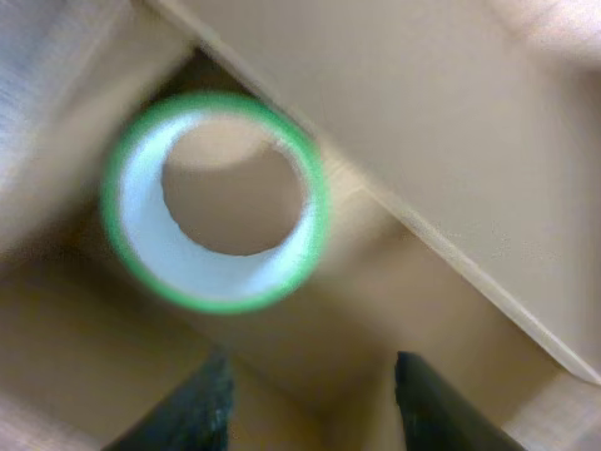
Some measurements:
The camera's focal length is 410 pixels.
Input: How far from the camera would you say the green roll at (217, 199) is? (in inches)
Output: Around 8.1 in.
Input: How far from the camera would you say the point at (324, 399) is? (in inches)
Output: Around 9.6 in.
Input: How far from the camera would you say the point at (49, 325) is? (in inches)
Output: Around 6.6 in.
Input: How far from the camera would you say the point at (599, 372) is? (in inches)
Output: Around 5.3 in.
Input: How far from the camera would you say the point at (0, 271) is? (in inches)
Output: Around 6.4 in.
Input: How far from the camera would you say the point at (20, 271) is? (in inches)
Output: Around 6.8 in.
